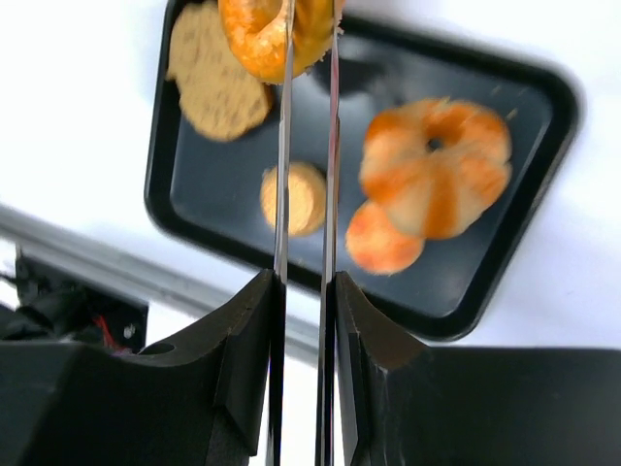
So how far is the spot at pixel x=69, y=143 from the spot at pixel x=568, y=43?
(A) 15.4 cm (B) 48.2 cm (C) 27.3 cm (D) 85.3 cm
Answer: B
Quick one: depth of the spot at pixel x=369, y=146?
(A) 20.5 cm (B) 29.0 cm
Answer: B
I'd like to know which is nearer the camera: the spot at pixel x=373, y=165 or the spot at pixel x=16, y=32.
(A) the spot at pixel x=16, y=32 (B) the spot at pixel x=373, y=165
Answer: B
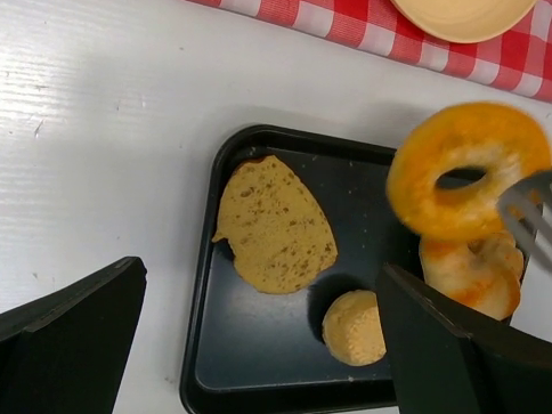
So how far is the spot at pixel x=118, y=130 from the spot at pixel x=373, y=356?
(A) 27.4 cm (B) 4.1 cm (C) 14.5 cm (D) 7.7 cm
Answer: A
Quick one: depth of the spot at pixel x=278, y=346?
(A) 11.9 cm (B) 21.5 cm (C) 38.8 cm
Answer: C
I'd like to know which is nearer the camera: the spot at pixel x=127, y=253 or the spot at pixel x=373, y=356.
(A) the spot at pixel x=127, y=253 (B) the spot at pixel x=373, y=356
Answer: A
